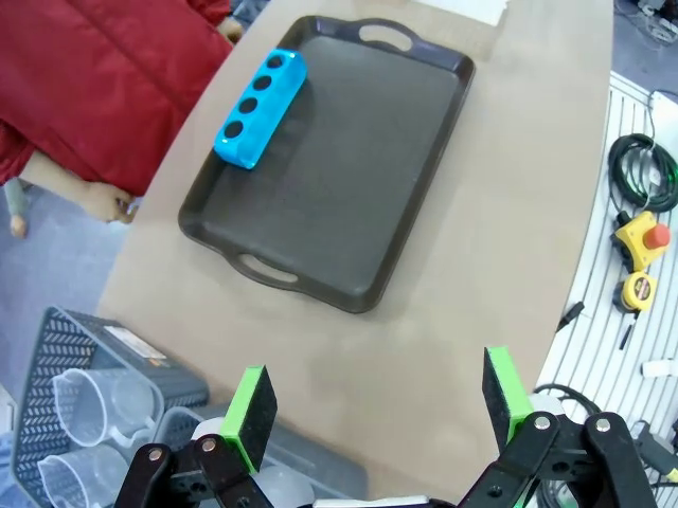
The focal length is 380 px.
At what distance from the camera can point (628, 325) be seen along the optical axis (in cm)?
52.3

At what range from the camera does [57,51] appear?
0.38 metres

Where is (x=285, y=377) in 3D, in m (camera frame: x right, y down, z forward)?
(-0.069, 0.144, 0.453)

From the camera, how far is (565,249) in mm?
436

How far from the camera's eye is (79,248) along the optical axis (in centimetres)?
161.8

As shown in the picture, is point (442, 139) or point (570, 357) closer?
point (442, 139)

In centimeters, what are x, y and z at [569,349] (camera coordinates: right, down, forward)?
(36.7, 14.5, 53.4)

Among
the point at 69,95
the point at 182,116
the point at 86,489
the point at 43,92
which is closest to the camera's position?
the point at 86,489

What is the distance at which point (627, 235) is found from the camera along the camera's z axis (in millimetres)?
502

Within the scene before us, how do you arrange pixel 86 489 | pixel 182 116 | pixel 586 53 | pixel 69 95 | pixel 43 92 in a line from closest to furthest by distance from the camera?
pixel 86 489, pixel 43 92, pixel 69 95, pixel 586 53, pixel 182 116

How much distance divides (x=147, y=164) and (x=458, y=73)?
1.799 ft

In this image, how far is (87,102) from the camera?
0.47 m

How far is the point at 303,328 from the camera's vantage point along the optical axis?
46.1cm

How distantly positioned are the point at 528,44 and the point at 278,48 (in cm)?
39.2

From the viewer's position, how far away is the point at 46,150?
1.645 feet

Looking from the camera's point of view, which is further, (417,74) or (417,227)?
(417,74)

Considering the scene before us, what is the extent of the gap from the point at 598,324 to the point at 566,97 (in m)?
0.37

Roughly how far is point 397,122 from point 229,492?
1.602ft

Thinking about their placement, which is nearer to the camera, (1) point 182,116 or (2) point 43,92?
(2) point 43,92

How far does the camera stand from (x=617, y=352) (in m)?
0.52

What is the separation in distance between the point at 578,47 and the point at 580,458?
26.20 inches

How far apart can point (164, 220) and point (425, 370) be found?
409 millimetres

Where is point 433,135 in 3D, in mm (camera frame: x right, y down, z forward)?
(121, -164, 480)
